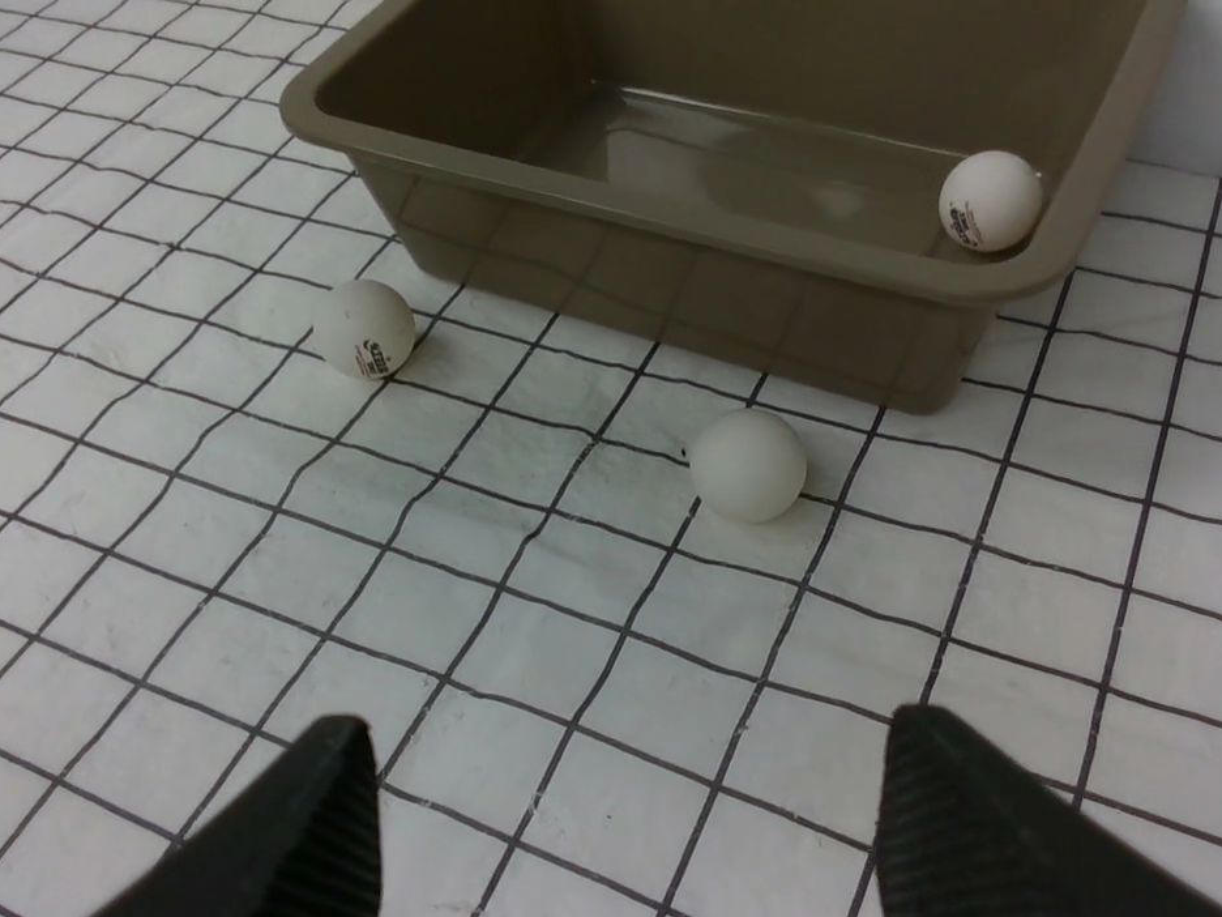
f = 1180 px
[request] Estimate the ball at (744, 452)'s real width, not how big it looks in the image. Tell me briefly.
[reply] A grasp on the ball at (744, 452) requires a jaw opening of about 38 millimetres.
